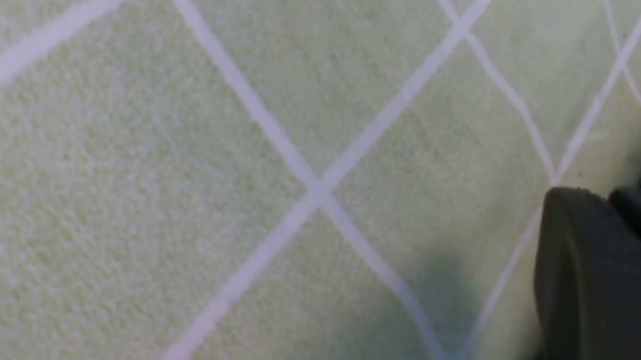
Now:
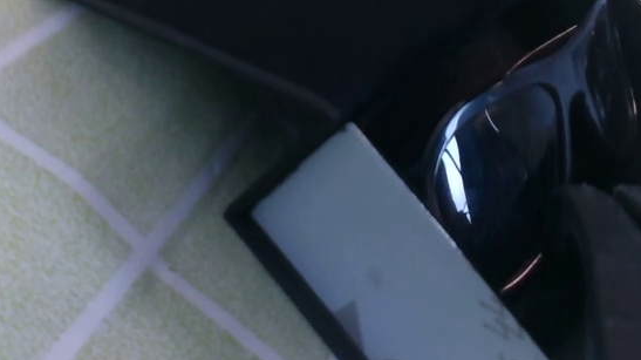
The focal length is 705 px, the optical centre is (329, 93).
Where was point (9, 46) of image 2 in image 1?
[366, 128]
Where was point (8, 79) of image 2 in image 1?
[364, 171]
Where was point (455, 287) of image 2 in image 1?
out of view
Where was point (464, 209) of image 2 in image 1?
out of view
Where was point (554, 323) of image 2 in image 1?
on the gripper
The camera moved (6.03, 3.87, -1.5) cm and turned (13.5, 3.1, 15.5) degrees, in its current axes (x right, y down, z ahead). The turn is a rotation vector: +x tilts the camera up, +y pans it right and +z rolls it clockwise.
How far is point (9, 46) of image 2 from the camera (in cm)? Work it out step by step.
In image 1: (366, 128)
Lens distortion: small
With the camera's turn undone = (366, 128) rotated by (-13.5, -3.1, -15.5) degrees = (360, 291)
Shift in x = 360 - 9 = 351 px
Pixels from centre = 360 - 329 = 31 px
Depth = (focal length * move right - pixels from centre * move ahead) / shift = (705 * 6.03 - 31 * (-1.5)) / 351 = (4251.15 - (-46.5)) / 351 = 4297.65 / 351 = 12.2 cm
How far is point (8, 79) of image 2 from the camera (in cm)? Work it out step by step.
In image 1: (364, 171)
Lens distortion: small
With the camera's turn undone = (364, 171) rotated by (-13.5, -3.1, -15.5) degrees = (371, 337)
Shift in x = 371 - 8 = 363 px
Pixels from centre = 371 - 329 = 42 px
Depth = (focal length * move right - pixels from centre * move ahead) / shift = (705 * 6.03 - 42 * (-1.5)) / 363 = (4251.15 - (-63)) / 363 = 4314.15 / 363 = 11.9 cm
